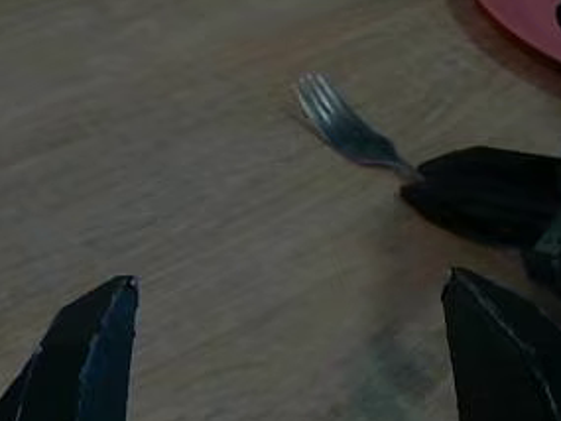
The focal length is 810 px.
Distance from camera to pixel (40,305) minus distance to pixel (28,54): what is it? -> Depth difference is -10.2cm.
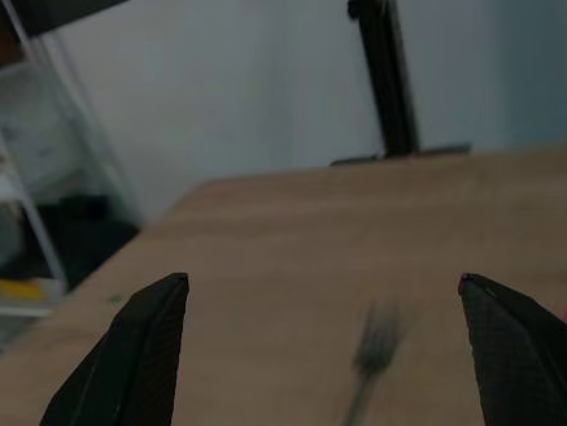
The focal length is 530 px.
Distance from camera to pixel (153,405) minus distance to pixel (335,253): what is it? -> Depth difference is -37.4cm.
